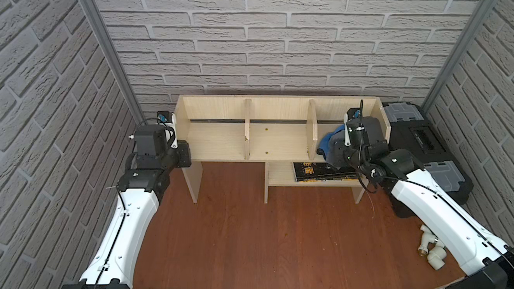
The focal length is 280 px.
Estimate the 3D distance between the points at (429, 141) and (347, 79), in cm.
36.8
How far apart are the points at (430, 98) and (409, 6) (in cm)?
38.9
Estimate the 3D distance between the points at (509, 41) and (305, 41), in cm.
57.2
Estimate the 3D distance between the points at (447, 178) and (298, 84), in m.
0.599
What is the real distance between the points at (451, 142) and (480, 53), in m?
0.302
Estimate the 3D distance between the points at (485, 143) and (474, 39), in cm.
34.6
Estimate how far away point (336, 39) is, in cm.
95.6
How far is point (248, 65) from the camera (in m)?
1.040
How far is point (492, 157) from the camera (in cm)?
83.4
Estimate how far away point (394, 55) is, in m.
1.000
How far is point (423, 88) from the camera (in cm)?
110.4
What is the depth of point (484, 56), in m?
0.873
